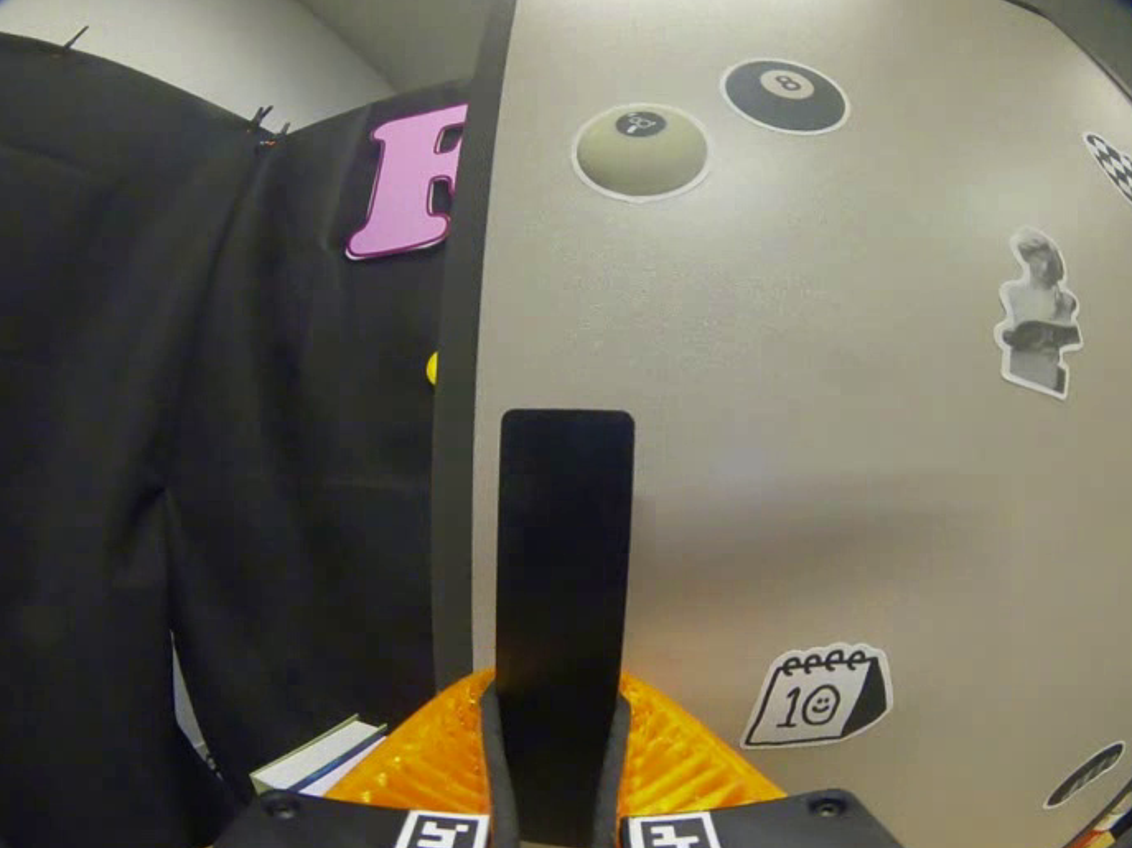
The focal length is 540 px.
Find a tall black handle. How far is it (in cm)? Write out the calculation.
Location: (566, 600)
Endpoints: (495, 624), (624, 630)
Size in the image = √((624 - 495)² + (630 - 624)²) = 129 px
Physical size ≈ 3.0 cm
Depth = focal length × physical size / size in the image = 540 × 3.0 / 129 = 12.6 cm
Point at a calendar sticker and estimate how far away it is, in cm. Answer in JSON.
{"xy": [818, 694], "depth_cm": 13.3}
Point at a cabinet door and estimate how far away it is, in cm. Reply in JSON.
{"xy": [897, 503], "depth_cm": 12.9}
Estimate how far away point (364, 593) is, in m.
0.652
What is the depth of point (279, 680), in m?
0.683
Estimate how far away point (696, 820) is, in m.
0.065
